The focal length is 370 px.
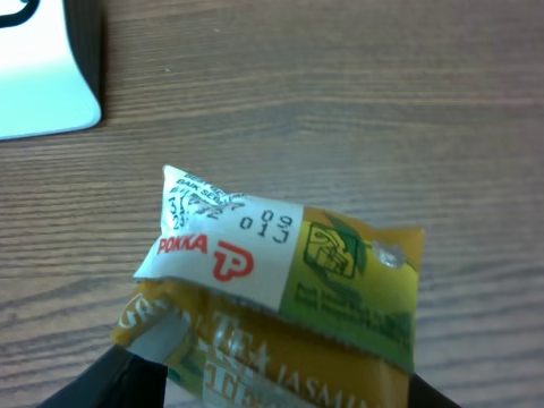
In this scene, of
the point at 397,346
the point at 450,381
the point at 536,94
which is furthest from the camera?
the point at 536,94

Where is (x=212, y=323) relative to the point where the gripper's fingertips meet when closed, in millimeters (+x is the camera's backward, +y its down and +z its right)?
(31, -14, -4)

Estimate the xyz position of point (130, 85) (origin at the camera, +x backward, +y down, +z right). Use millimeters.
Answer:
(-229, -76, -90)

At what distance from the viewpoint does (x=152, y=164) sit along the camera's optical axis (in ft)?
0.692

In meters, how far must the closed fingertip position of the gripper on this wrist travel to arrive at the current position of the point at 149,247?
0.118

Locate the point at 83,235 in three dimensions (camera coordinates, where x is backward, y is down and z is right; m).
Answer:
(-0.197, 0.017, -0.105)

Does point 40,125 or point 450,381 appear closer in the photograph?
point 450,381

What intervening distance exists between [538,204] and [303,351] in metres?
0.198

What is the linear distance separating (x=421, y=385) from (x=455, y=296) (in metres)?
0.142

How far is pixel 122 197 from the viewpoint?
0.671 feet

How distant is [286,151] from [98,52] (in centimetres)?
13.6

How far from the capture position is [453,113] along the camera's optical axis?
0.221 metres

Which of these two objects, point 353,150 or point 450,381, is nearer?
point 450,381

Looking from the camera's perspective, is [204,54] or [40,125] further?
[204,54]

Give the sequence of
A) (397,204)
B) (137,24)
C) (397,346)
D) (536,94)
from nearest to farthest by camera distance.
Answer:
(397,346) < (397,204) < (536,94) < (137,24)

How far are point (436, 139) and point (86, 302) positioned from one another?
21.2cm

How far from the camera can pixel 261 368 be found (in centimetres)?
6.1

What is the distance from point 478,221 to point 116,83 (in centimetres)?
22.8

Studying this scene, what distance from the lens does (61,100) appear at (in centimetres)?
19.1

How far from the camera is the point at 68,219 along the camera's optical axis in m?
0.200

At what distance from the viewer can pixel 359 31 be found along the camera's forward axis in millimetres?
240

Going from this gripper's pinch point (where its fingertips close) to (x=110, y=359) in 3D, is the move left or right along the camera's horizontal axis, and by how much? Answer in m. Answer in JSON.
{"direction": "left", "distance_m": 0.025}

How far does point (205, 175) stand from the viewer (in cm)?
20.9

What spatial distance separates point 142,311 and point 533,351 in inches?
7.57

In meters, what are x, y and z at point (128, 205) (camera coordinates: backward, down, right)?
(-0.203, 0.001, -0.081)

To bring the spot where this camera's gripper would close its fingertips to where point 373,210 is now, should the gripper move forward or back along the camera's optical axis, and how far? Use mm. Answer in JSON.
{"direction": "forward", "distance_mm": 107}

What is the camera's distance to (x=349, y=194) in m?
0.205
